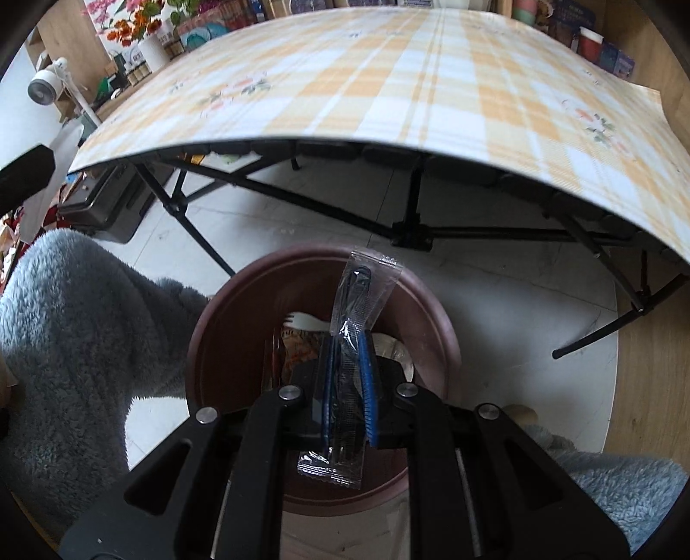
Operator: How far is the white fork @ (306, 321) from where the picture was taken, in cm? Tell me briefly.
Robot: In camera coordinates, the white fork @ (306, 321) has a depth of 33.5 cm.
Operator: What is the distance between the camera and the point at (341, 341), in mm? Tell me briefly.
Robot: The distance between the lens and the point at (341, 341) is 119 mm.
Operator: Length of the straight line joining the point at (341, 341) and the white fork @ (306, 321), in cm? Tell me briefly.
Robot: The distance from the point at (341, 341) to the white fork @ (306, 321) is 22.2 cm.
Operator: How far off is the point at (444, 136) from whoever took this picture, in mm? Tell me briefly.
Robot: Seen from the camera, the point at (444, 136) lies at a depth of 97 mm.
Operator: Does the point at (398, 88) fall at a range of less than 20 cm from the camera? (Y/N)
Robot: Y
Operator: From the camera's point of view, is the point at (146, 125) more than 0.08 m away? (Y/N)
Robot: Y
